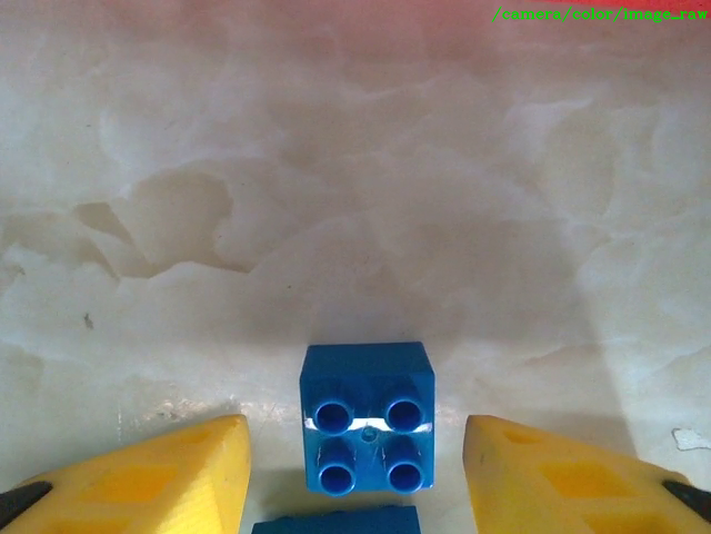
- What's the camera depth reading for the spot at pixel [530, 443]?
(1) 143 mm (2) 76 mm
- 2
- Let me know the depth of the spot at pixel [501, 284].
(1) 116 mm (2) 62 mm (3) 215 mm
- 1
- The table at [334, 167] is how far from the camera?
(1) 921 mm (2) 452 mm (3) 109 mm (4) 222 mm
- 3
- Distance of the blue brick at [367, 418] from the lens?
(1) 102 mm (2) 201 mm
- 1
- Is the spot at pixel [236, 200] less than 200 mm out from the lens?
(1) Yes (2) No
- 1
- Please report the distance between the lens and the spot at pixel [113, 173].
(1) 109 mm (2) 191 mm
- 1
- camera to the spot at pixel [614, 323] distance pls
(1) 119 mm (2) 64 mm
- 1
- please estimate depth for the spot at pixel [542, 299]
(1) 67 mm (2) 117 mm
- 2
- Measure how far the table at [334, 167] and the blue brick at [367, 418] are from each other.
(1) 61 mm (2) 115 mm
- 1
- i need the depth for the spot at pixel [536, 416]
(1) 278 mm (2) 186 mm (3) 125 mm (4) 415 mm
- 3
